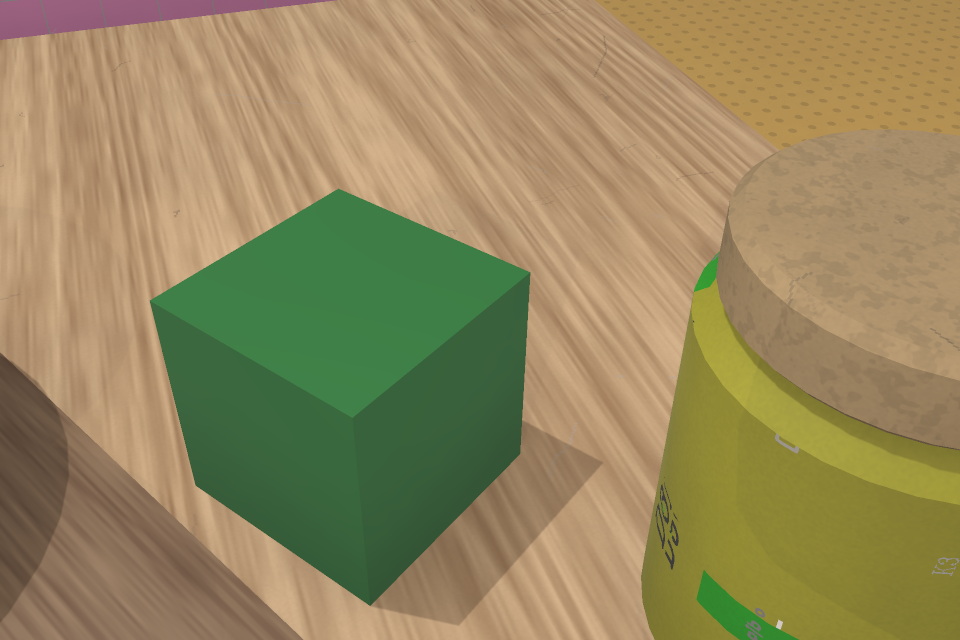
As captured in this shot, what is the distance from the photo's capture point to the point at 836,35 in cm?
268.0

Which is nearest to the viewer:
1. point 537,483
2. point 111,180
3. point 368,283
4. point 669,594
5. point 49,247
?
point 669,594

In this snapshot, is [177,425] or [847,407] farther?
[177,425]

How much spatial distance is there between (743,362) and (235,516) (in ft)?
0.418

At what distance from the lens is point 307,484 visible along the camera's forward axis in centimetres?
19.2

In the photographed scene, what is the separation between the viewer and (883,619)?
0.472ft

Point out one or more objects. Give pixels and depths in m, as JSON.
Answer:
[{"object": "cube", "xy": [349, 383], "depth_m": 0.176}]

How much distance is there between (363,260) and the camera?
0.206 meters

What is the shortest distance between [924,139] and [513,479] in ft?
0.382

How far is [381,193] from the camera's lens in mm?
330

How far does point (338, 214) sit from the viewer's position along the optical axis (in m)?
0.219

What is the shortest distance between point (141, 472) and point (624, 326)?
0.437 ft

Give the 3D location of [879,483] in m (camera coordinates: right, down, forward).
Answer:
(0.053, 0.022, 0.130)

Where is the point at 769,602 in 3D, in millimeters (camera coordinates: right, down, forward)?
(45, 44, 154)

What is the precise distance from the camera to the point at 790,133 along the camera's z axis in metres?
2.231

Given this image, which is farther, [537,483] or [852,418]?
[537,483]

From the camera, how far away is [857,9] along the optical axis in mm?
2832

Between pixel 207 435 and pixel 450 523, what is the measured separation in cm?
5.7
